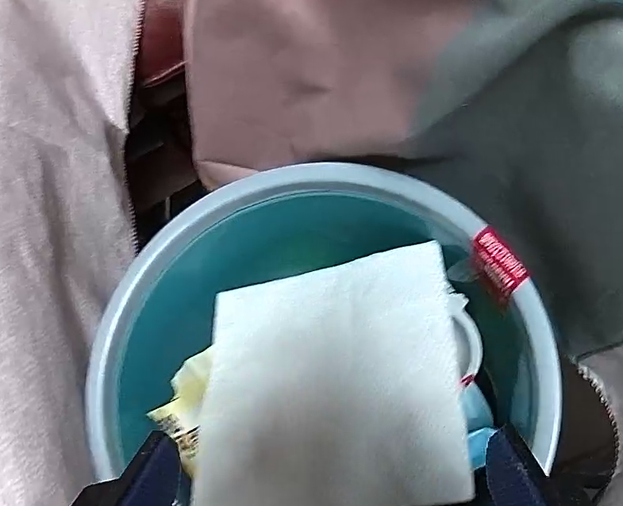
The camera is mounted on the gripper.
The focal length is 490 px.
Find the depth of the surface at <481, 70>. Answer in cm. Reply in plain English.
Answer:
In this image, the depth of the surface at <481, 70> is roughly 15 cm.
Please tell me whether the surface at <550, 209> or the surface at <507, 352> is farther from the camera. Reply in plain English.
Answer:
Of the surface at <550, 209> and the surface at <507, 352>, the one with the larger depth is the surface at <507, 352>.
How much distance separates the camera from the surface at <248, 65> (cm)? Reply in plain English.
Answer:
From the lens, the surface at <248, 65> is about 23 cm away.
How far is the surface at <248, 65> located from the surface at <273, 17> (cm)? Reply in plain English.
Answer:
The surface at <248, 65> and the surface at <273, 17> sit about 3 cm from each other.
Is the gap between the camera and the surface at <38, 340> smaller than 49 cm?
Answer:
yes
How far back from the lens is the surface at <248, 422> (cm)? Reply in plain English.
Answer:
The z-distance from the camera to the surface at <248, 422> is 23 cm.
